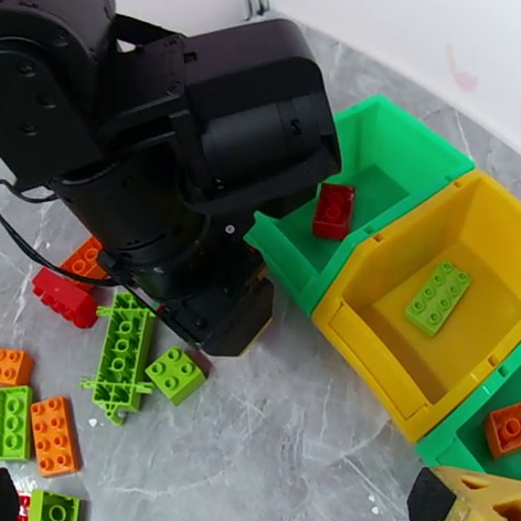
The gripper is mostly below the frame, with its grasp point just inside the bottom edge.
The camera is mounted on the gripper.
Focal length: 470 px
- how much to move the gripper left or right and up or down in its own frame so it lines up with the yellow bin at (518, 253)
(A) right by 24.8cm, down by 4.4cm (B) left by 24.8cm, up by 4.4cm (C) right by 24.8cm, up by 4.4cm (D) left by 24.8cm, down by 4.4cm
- (A)
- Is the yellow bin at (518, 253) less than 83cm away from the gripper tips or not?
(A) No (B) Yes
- (B)
